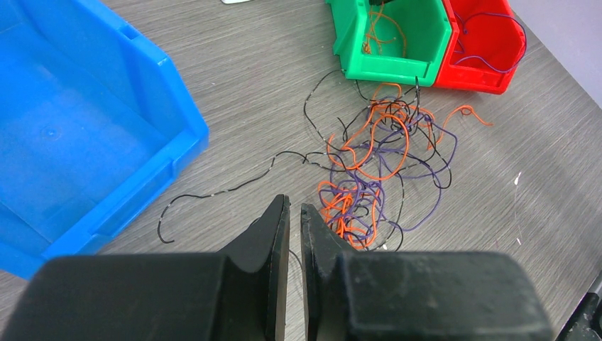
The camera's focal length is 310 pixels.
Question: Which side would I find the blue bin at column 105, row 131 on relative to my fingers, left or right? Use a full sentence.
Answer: To reach the blue bin at column 105, row 131, the hand has to go left.

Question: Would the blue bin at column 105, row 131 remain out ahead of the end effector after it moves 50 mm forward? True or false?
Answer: True

